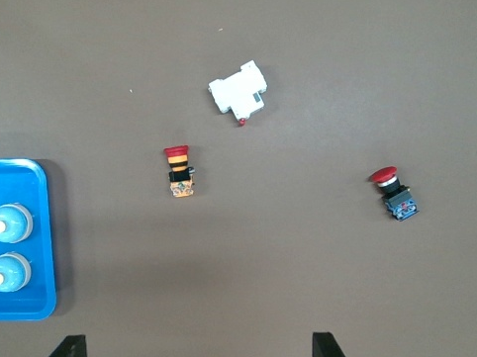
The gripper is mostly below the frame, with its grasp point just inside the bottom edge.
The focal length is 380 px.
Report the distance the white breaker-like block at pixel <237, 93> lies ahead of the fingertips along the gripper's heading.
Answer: Looks like 0.414 m.
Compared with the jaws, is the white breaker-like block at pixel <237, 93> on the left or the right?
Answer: The answer is right.
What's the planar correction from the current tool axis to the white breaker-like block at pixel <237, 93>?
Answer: It's 0.032 m right and 0.170 m up in the gripper's frame.
